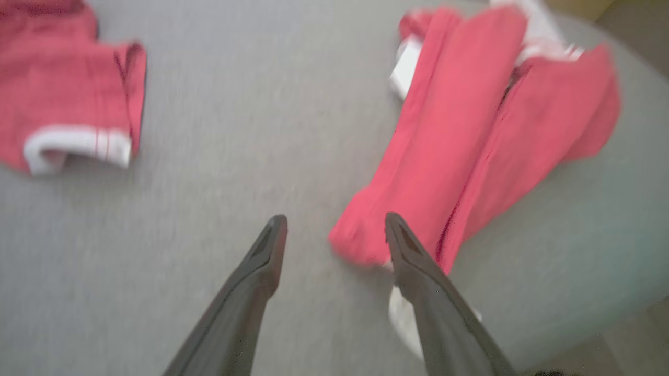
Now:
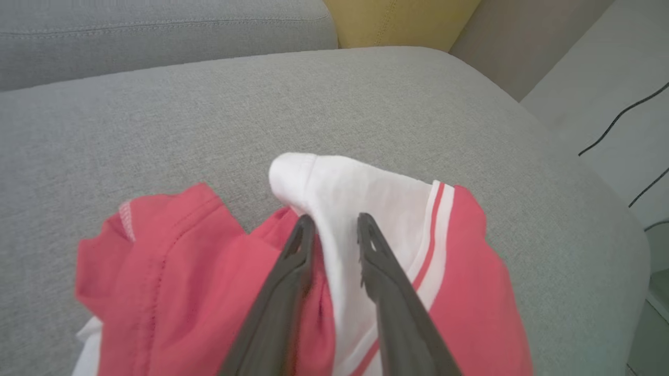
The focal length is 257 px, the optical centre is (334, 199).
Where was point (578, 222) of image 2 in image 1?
out of view
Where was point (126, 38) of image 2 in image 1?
out of view
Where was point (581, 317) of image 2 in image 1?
out of view
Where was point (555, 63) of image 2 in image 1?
out of view
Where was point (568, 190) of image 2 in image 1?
out of view
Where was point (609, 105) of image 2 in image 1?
out of view
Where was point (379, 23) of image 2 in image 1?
out of view
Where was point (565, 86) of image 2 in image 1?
out of view
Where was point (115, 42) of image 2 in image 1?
out of view
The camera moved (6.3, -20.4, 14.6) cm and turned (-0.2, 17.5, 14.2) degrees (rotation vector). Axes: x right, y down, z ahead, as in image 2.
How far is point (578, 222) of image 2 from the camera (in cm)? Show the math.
In image 1: out of view, so can't triangulate
Depth ≈ 29.0 cm
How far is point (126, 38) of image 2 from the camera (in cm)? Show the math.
In image 1: out of view, so can't triangulate
Depth ≈ 33.9 cm
